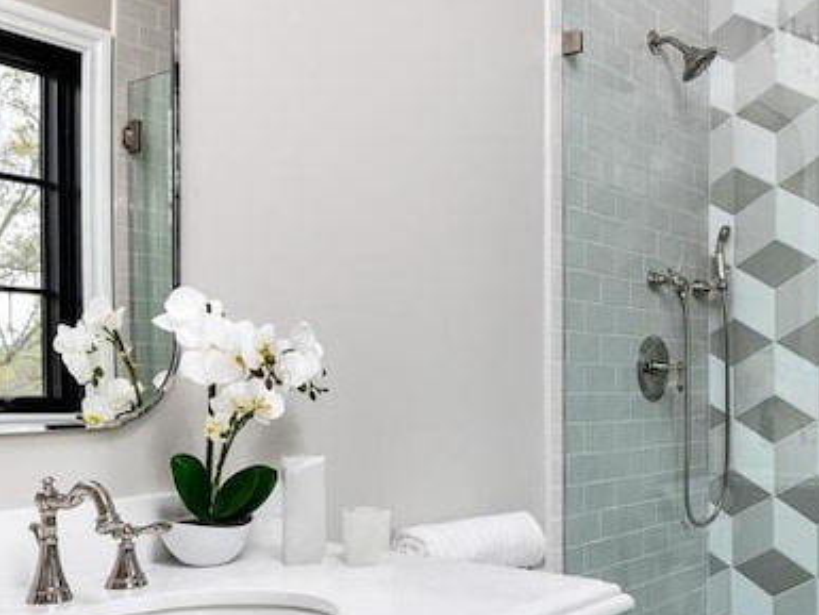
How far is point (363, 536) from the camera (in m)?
1.41
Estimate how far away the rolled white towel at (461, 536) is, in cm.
187.7
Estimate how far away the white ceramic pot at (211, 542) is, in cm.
139.1
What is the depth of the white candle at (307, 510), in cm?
142.2
